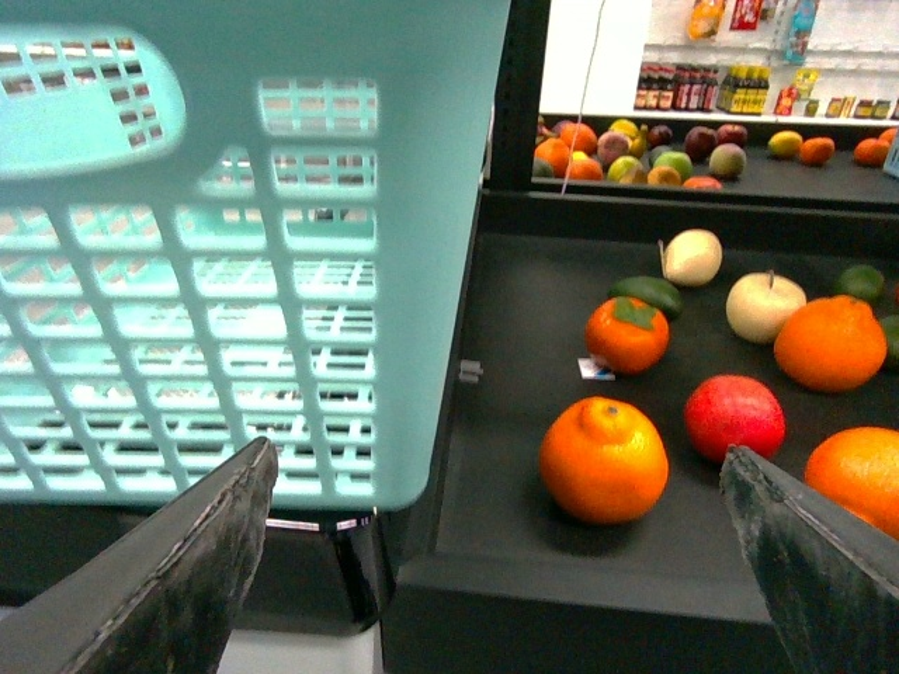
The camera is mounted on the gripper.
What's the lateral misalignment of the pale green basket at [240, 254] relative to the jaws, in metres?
left: 0.065
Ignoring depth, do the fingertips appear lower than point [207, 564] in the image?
no
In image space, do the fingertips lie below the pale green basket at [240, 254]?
yes
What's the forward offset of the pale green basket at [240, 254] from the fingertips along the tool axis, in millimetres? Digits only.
65
